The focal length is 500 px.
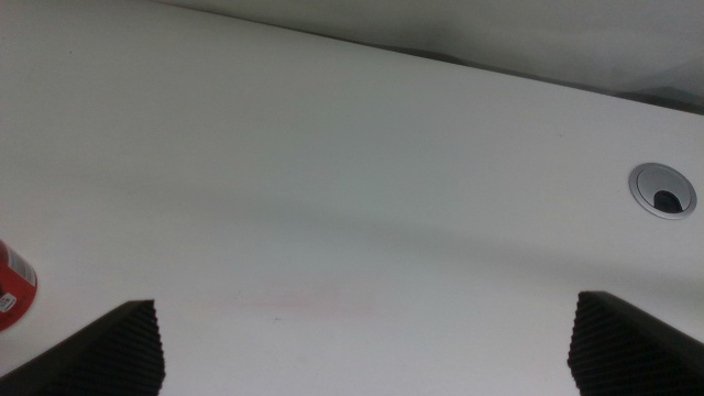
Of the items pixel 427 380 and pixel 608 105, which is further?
pixel 608 105

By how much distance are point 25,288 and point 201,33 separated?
0.914 ft

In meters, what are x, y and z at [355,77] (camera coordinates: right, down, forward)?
(0.011, -0.115, 0.466)

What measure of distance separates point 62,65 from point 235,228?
23.7 centimetres

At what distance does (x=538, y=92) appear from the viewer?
46.9 cm

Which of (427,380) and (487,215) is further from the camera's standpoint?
(487,215)

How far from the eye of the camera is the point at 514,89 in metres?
0.469

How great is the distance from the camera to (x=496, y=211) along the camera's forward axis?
0.396 meters

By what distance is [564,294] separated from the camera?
0.364 metres

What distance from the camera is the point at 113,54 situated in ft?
1.518

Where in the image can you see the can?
[14,289]

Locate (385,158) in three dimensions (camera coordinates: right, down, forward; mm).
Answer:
(35, -35, 417)

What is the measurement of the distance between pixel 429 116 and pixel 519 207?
11.3cm

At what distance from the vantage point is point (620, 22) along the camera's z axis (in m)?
0.452

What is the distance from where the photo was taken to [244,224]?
378 mm

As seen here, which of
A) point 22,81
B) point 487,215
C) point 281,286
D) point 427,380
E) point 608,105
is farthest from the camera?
point 608,105

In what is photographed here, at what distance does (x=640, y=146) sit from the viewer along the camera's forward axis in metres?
0.442

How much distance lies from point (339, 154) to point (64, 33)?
0.961 ft
